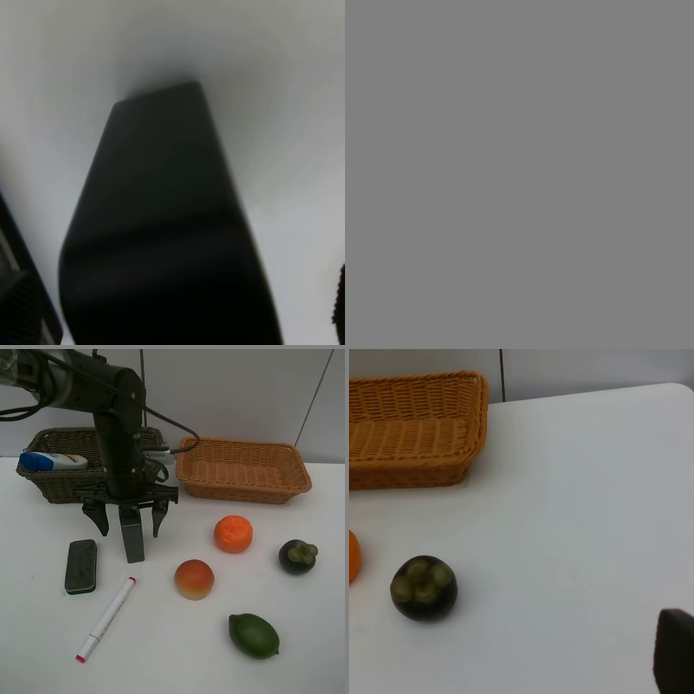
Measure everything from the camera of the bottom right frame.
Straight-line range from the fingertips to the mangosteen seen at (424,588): 272mm.
